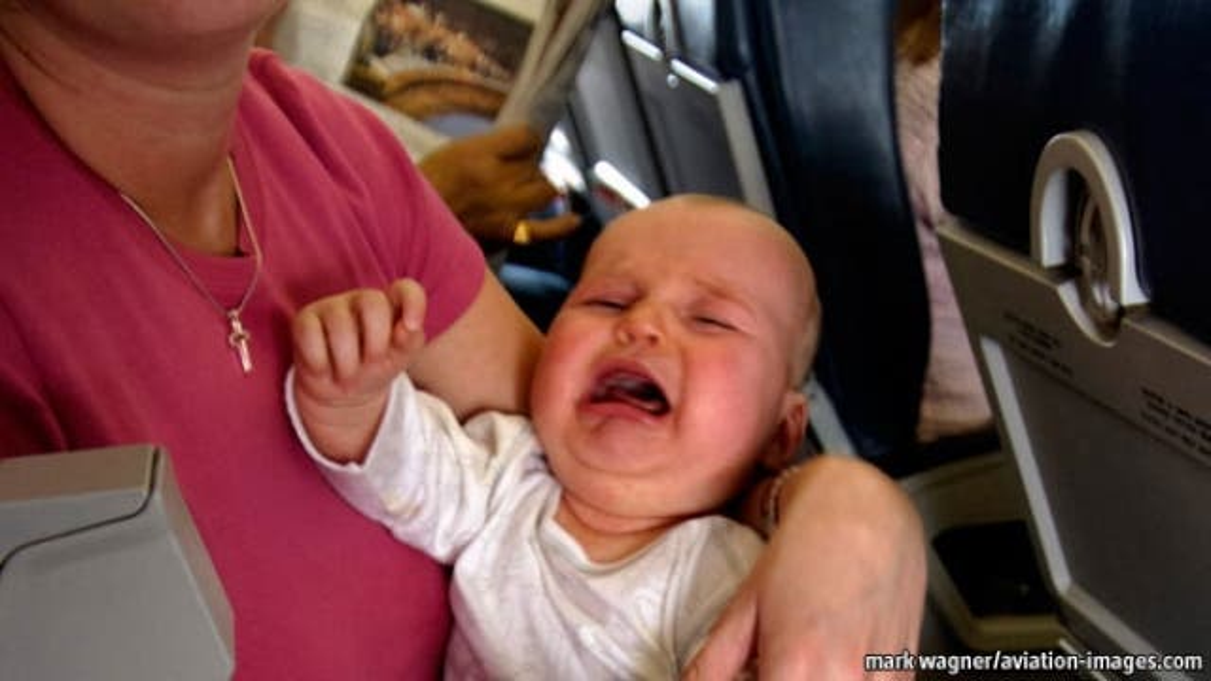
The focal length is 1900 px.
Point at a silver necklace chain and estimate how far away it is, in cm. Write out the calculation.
Location: (233, 313)
Edges: (122, 192), (250, 371)
Apparent span = √((250 − 122)² + (371 − 192)²) = 220 px
Real span ≈ 13.0 cm
Distance = focal length × real span / apparent span = 1900 × 13.0 / 220 = 112.3 cm
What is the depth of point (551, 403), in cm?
130.8
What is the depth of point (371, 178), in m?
1.25
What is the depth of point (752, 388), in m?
1.31
